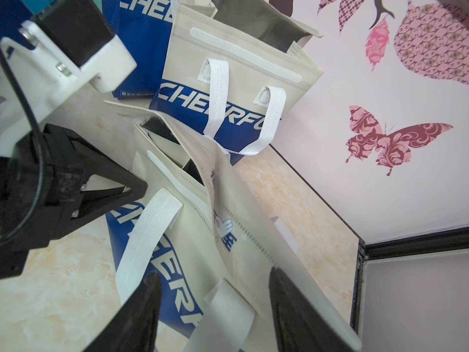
Could you tell me the side and height adjustment to line the gripper up with the white handle? 1 cm right, then 4 cm down
Tell me how much farther the gripper must advance to line up with the white handle. 1 cm
